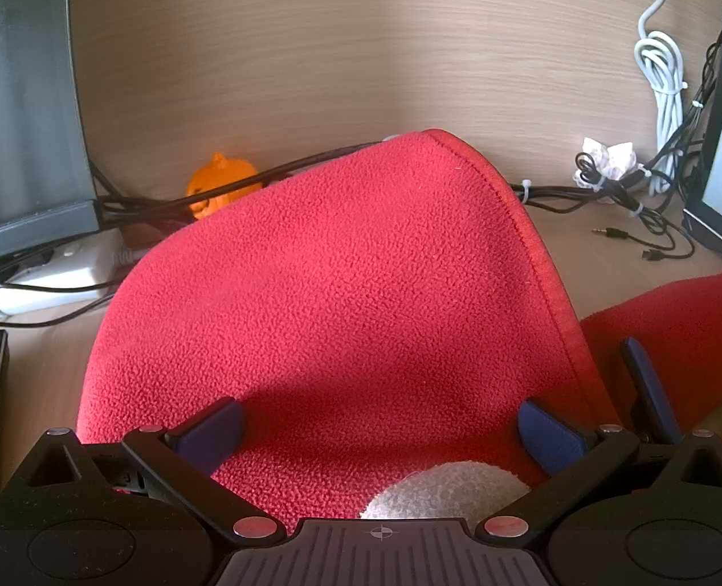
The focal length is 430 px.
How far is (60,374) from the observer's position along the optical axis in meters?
0.228

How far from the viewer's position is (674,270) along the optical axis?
0.307m

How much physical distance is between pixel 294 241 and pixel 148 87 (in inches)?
8.72

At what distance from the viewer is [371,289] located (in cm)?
15.1

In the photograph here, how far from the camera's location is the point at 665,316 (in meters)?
0.184

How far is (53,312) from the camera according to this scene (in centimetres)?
27.3

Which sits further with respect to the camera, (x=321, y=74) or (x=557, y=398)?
(x=321, y=74)

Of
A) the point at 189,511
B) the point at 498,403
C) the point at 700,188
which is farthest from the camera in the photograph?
the point at 700,188

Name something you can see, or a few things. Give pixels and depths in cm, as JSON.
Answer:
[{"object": "red fleece garment", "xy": [357, 287], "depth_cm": 15.1}, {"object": "white power strip", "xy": [36, 278], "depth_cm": 26.3}]

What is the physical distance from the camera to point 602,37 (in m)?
0.307

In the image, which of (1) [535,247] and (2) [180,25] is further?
(2) [180,25]

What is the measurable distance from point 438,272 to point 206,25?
0.260 m

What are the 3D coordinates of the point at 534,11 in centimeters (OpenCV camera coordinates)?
(14.7, -24.7, 28.9)

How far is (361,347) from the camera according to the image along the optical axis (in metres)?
0.140

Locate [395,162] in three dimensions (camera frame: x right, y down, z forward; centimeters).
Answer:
(1.4, -5.6, 17.6)

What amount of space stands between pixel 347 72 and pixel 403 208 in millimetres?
197

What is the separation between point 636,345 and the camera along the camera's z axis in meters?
0.159

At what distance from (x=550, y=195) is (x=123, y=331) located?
364mm
